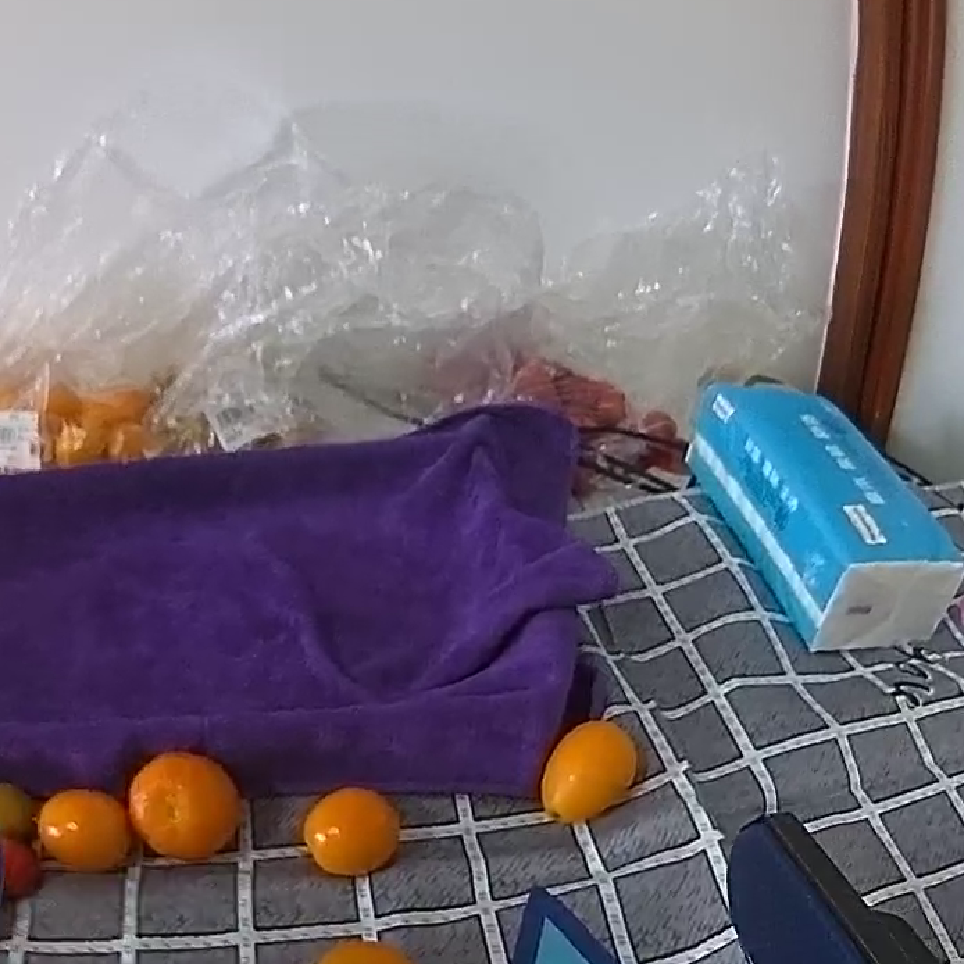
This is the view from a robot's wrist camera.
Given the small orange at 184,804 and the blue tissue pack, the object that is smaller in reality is the small orange.
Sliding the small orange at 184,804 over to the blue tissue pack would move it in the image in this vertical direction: up.
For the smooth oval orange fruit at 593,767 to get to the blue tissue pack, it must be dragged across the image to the right.
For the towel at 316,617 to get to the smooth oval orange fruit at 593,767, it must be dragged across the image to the right.
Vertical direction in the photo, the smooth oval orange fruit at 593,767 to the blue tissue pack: up.
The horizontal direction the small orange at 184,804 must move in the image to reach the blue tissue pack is right.
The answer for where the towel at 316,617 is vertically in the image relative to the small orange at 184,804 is up.
